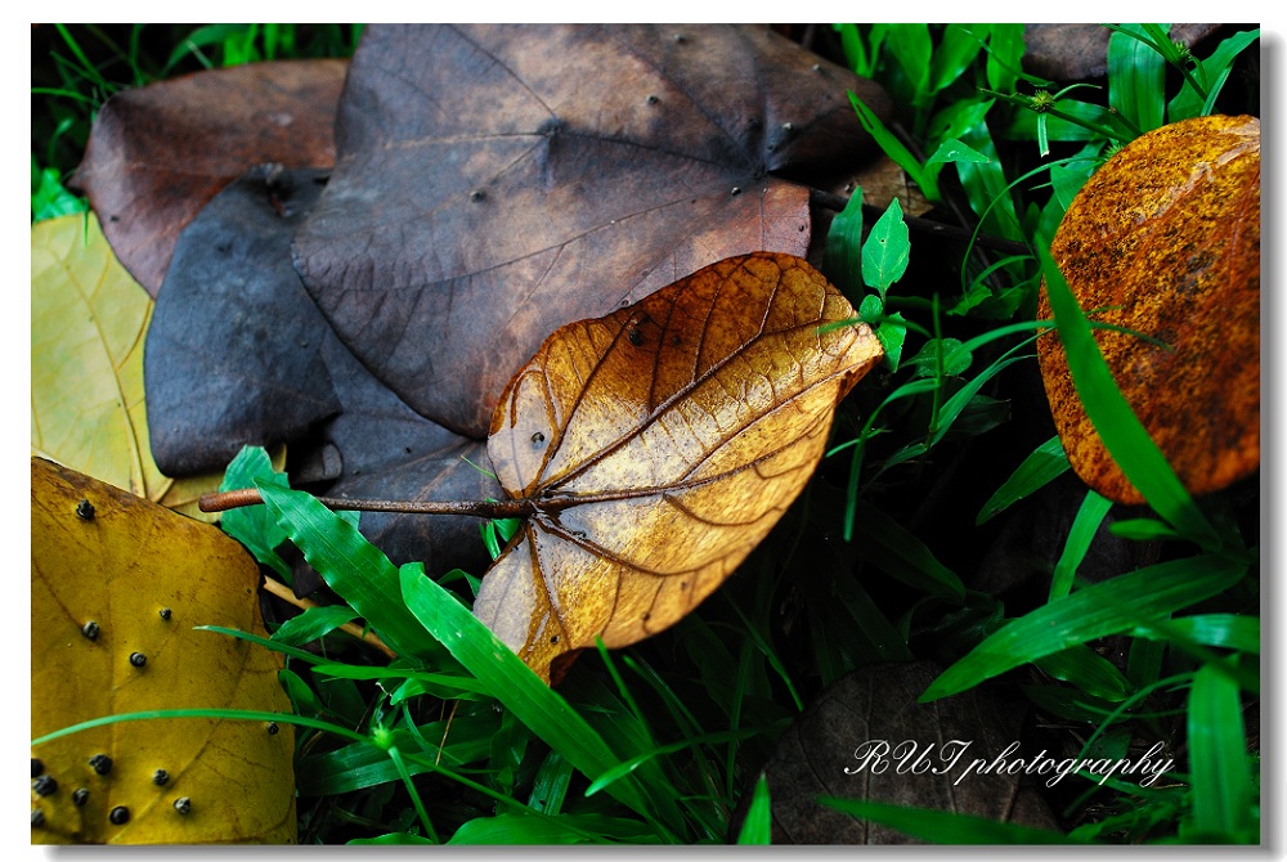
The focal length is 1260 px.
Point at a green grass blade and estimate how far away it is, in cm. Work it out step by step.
Pixel: (206, 713)
Edge pixels: (31, 741), (368, 736)
Span in pixels = √((368 − 31)² + (741 − 736)²) = 337 px
True span ≈ 6.9 cm
Depth = focal length × true span / span in pixels = 1260 × 6.9 / 337 = 25.8 cm
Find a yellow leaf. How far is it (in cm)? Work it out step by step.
Pixel: (174, 670)
Edge pixels: (77, 474), (201, 840)
Span in pixels = √((201 − 77)² + (840 − 474)²) = 386 px
True span ≈ 8.2 cm
Depth = focal length × true span / span in pixels = 1260 × 8.2 / 386 = 26.8 cm
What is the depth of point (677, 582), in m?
0.23
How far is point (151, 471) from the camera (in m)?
0.33
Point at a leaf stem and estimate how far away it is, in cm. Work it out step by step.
Pixel: (380, 506)
Edge pixels: (197, 501), (534, 508)
Span in pixels = √((534 − 197)² + (508 − 501)²) = 337 px
True span ≈ 7.4 cm
Depth = focal length × true span / span in pixels = 1260 × 7.4 / 337 = 27.7 cm
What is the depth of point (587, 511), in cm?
25.9
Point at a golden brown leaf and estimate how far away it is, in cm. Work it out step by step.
Pixel: (660, 449)
Edge pixels: (498, 634), (815, 272)
Span in pixels = √((815 − 498)² + (634 − 272)²) = 481 px
True span ≈ 9.9 cm
Depth = focal length × true span / span in pixels = 1260 × 9.9 / 481 = 25.9 cm
